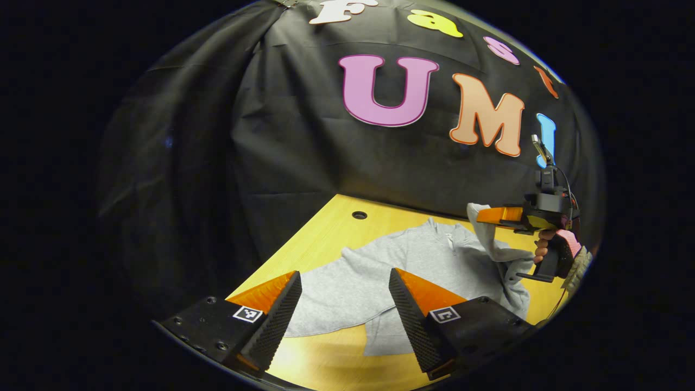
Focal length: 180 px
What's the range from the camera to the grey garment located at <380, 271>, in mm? 327
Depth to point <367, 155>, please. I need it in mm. 589
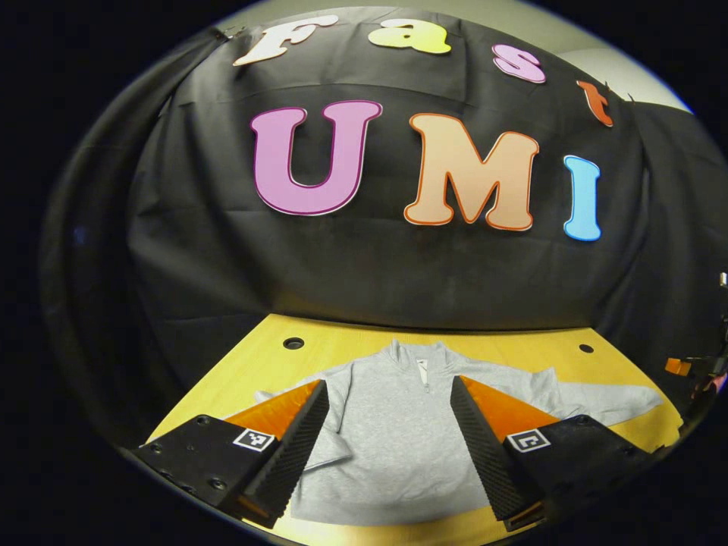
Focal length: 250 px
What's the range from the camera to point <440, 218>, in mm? 512
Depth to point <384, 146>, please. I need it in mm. 461
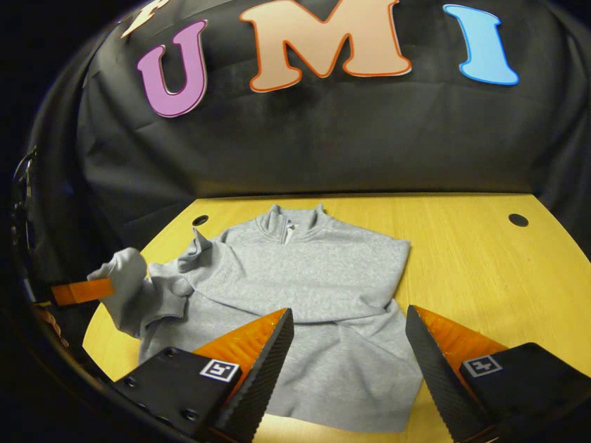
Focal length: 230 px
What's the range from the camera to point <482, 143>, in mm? 380
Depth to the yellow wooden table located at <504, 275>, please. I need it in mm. 247
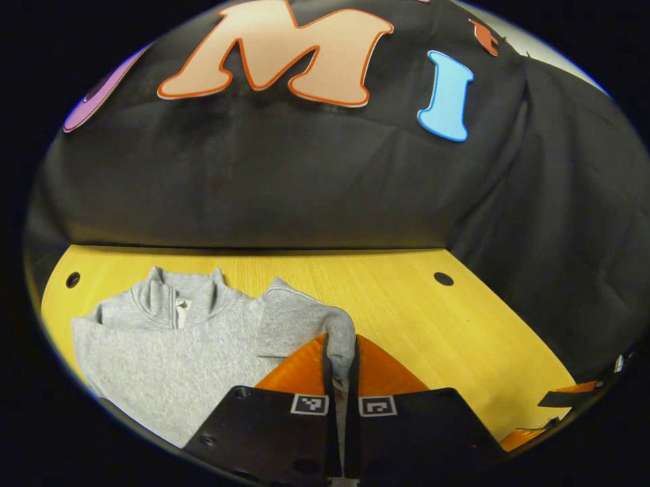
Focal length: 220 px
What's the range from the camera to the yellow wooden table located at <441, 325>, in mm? 306
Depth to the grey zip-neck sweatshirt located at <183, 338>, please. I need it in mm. 201
